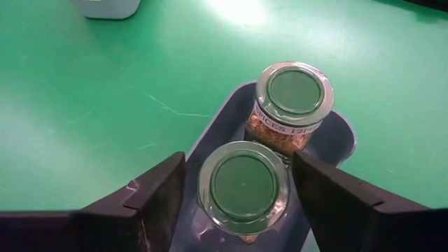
- What's the minimum gripper opening that fits around the small greenish jar located at (243, 185) in mm? Roughly is fine. Tell me briefly.
- Around 46 mm, I'd say.
- How far is the small greenish jar located at (243, 185) from where the picture was taken in mm? Roughly is fine. Tell me briefly.
- Approximately 114 mm.
